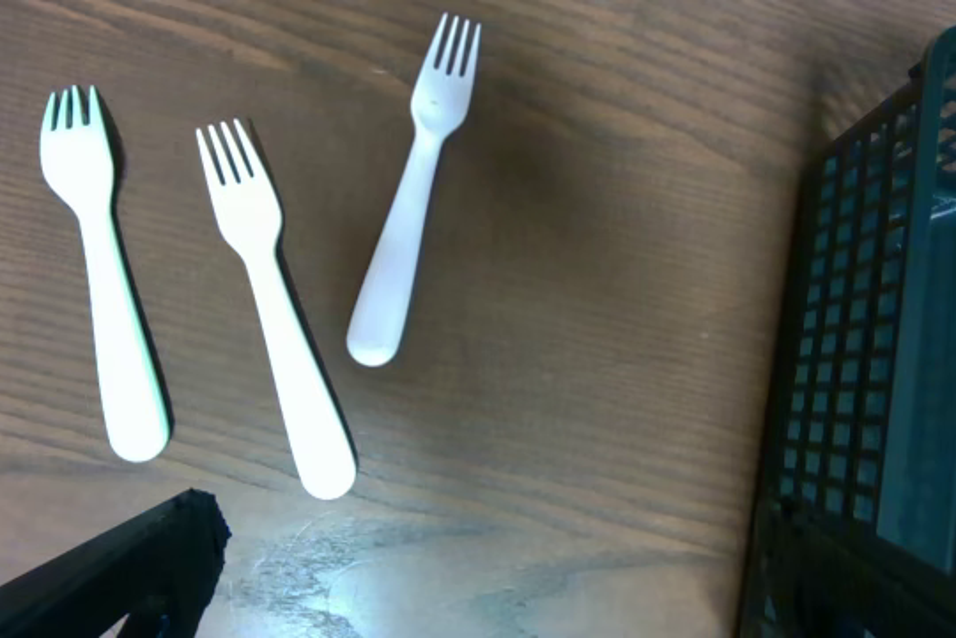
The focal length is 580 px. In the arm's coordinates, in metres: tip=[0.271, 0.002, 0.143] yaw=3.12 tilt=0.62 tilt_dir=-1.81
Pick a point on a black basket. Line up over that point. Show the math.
Black basket: at (903, 443)
Where the gripper would land: (428, 449)
Error right in the image ≈ 0.150 m
Error up in the image ≈ 0.007 m
Image right, in the arm's axes = (cos(yaw), sin(yaw)) = (cos(3.12), sin(3.12)) = (-1.000, 0.022)
Image up, in the arm's axes = (-sin(yaw), cos(yaw)) = (-0.022, -1.000)
Move = error right * image right + error up * image up = 0.150 * (-1.000, 0.022) + 0.007 * (-0.022, -1.000) = (-0.150, -0.004) m
New position = tip + move = (0.271, 0.002) + (-0.150, -0.004) = (0.121, -0.002) m
Distance to move = sqrt((-0.150)^2 + (-0.004)^2) = 0.150 m
Lined up already (within 0.02 m)? 0.150 >= 0.02, so no
